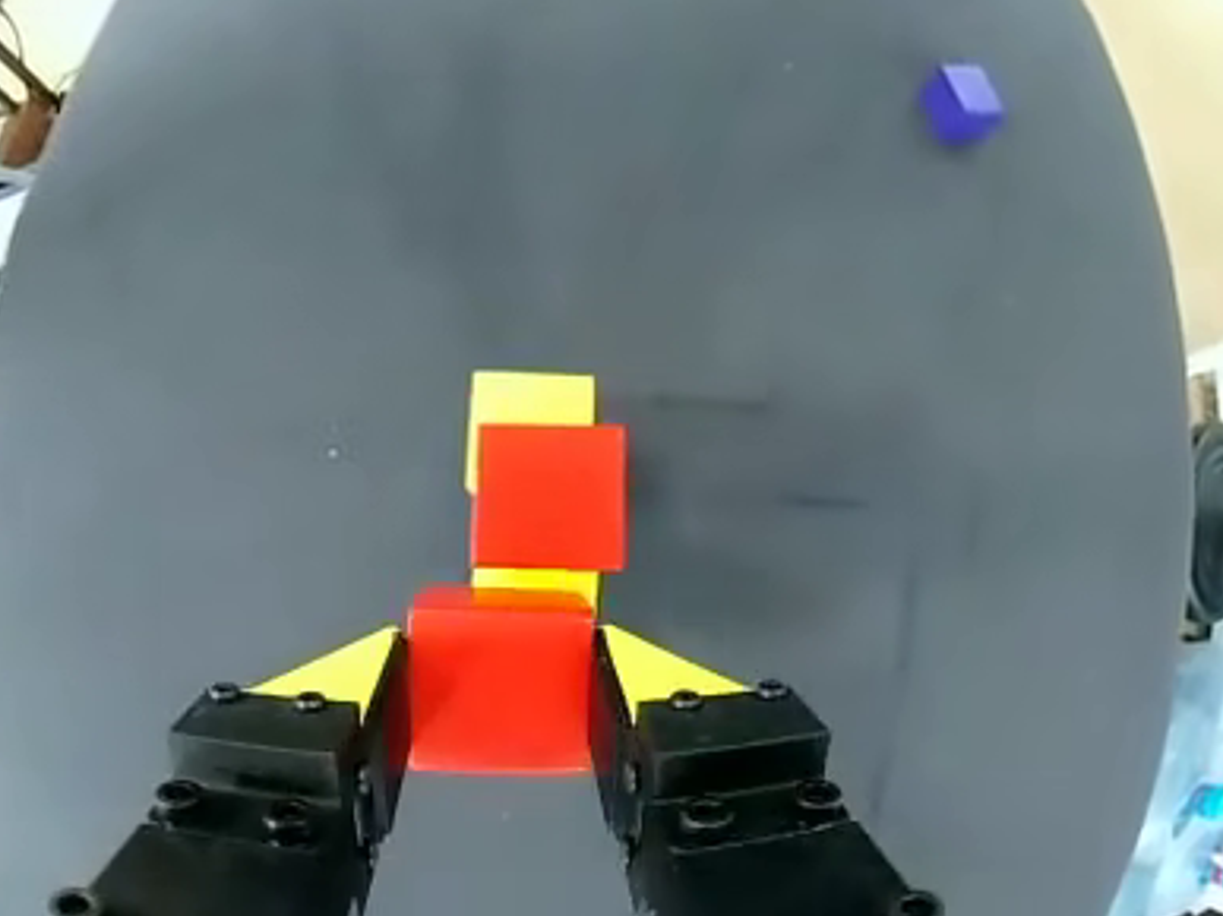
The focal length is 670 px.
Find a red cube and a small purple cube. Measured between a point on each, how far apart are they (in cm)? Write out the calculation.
Red cube: at (548, 481), depth ≈ 13.5 cm
Small purple cube: at (962, 102), depth ≈ 24.9 cm
Gap across the image ≈ 25.9 cm
Depth gap = 24.9 - 13.5 = 11.4 cm
Distance = √(gap across the image² + depth gap²) = √(25.9² + 11.4²) = 28.3 cm
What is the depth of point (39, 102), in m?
1.07
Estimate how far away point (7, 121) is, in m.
1.08
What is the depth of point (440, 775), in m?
0.23
